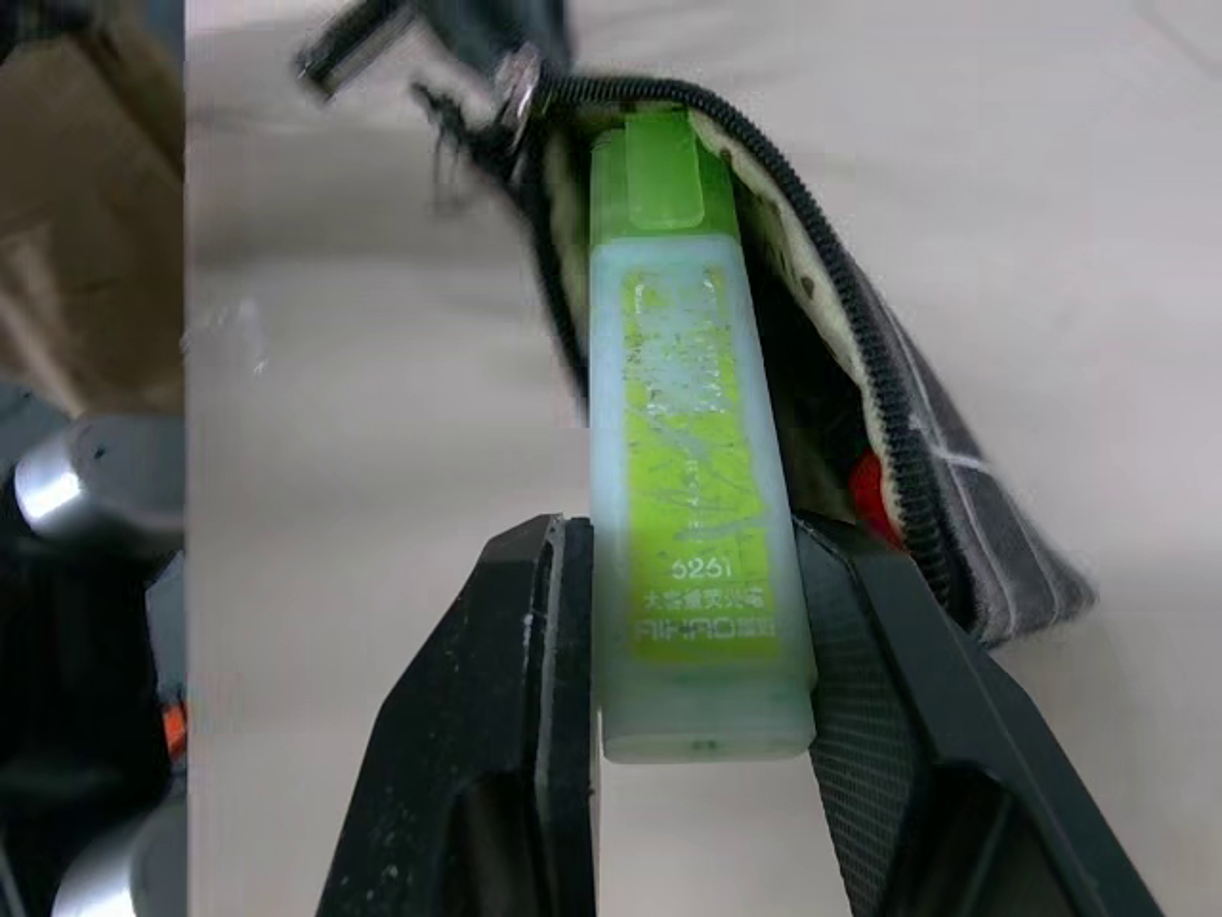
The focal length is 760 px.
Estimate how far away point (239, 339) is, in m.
0.275
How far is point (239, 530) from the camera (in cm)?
23.8
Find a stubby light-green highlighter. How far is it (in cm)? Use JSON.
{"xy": [701, 635], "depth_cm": 8.0}
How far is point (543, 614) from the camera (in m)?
0.071
